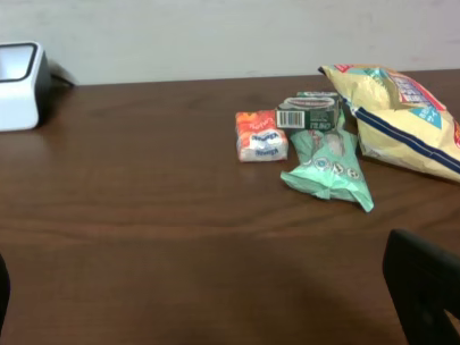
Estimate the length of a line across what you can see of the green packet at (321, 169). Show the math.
Real size ~ 7.3 cm
Opposite edges: (283, 179), (357, 161)
Size in the image = sqrt((357 - 283)**2 + (179 - 161)**2) = 76 px
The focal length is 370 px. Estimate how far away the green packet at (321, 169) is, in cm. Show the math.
Depth = focal length * real size / size in the image = 370 * 7.3 / 76 = 35.5 cm
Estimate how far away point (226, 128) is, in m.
0.478
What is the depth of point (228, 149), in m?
0.439
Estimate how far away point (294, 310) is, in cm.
26.1
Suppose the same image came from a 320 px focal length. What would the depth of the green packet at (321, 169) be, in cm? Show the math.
Depth = focal length * real size / size in the image = 320 * 7.3 / 76 = 30.7 cm
